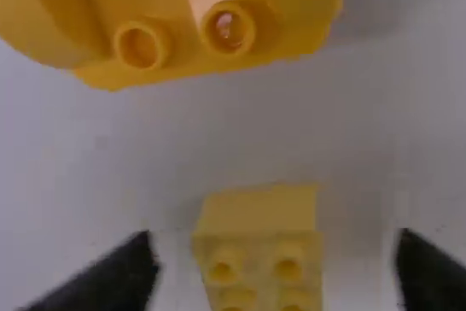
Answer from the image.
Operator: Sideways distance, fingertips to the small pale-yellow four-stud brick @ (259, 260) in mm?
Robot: 4 millimeters left
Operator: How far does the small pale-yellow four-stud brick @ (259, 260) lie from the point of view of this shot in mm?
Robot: 81 millimeters
